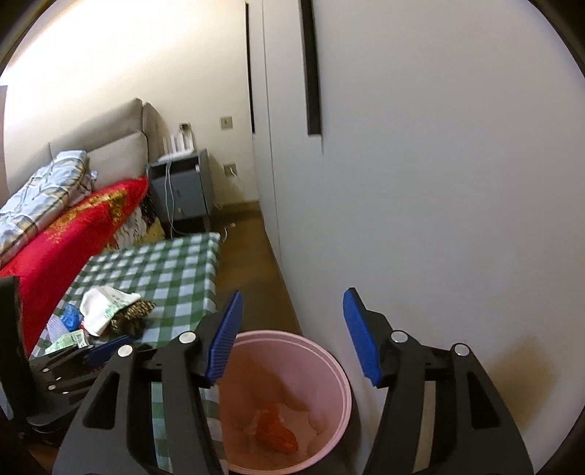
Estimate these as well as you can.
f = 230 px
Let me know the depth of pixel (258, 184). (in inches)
58.4 in
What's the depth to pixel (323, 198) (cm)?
28.6 cm
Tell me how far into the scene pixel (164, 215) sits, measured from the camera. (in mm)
1171 mm
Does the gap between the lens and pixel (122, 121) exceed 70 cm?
yes
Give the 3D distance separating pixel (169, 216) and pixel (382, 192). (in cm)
130.3 cm
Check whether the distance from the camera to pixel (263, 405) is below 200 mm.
no
